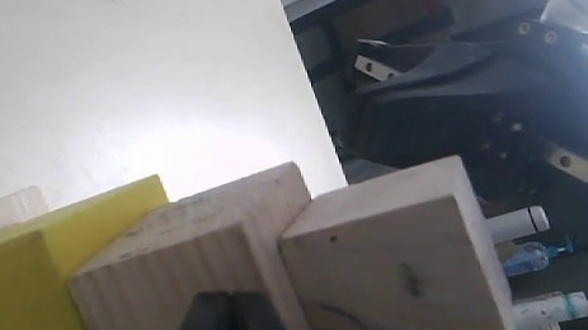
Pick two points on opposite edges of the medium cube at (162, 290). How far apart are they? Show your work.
True span ≈ 5.2 cm
Opposite edges: (75, 300), (287, 277)
Span in pixels = sqrt((287 - 75)^2 + (300 - 277)^2) = 213 px
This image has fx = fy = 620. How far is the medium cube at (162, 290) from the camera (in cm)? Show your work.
Distance = focal length * true span / span in pixels = 620 * 5.2 / 213 = 15.1 cm
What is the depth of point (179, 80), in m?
0.558
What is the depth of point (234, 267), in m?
0.135
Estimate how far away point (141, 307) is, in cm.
14.6
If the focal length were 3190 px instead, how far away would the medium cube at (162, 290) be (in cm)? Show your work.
Distance = focal length * true span / span in pixels = 3190 * 5.2 / 213 = 77.9 cm
